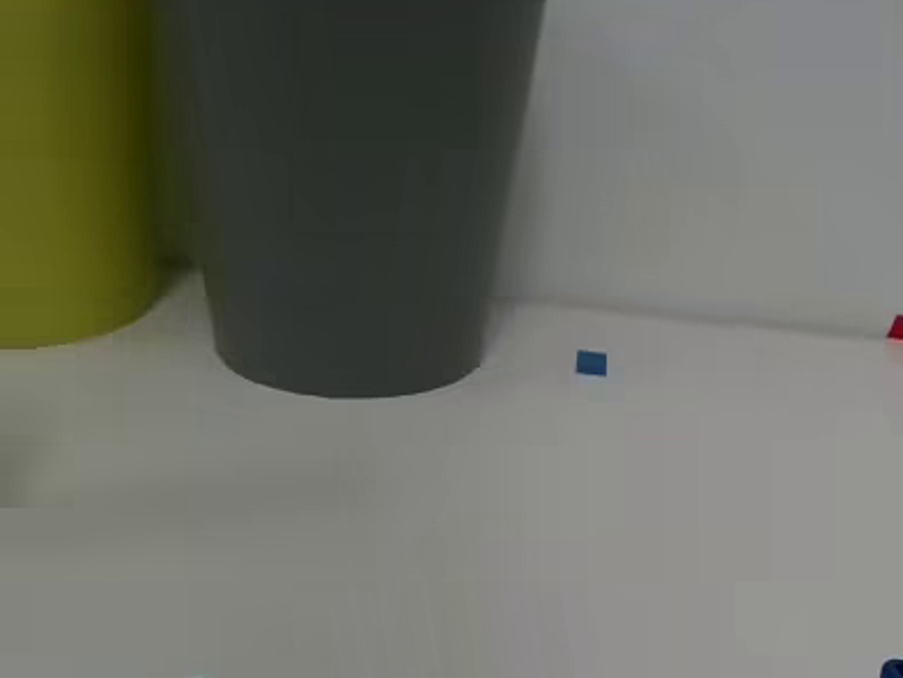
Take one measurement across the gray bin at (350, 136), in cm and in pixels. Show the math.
Actual size: about 16.1 cm
Opposite edges: (186, 134), (508, 173)
Size in the image = sqrt((508 - 186)^2 + (173 - 134)^2) = 324 px
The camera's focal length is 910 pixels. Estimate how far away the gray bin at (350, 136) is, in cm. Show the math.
Depth = focal length * actual size / size in the image = 910 * 16.1 / 324 = 45.2 cm
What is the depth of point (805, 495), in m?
0.443
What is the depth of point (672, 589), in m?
0.360
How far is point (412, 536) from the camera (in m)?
0.374
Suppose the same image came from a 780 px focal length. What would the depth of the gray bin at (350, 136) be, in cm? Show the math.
Depth = focal length * actual size / size in the image = 780 * 16.1 / 324 = 38.8 cm
